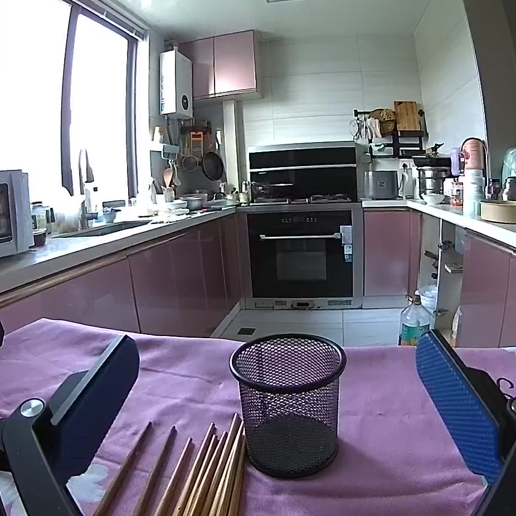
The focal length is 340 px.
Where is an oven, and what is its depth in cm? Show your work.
Pixel: (306, 252)
Edges: (248, 257), (362, 255)
Apparent size = √((362 − 248)² + (257 − 255)²) = 114 px
Real size ≈ 80.2 cm
Distance from the camera = focal length × real size ÷ apparent size = 340 × 80.2 ÷ 114 = 239.2 cm
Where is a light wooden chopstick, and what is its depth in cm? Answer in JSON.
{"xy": [101, 511], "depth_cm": 17.1}
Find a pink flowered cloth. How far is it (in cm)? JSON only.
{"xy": [399, 493], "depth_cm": 19.0}
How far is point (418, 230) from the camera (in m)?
2.088
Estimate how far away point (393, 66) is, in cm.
254.2
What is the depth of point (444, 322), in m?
1.621
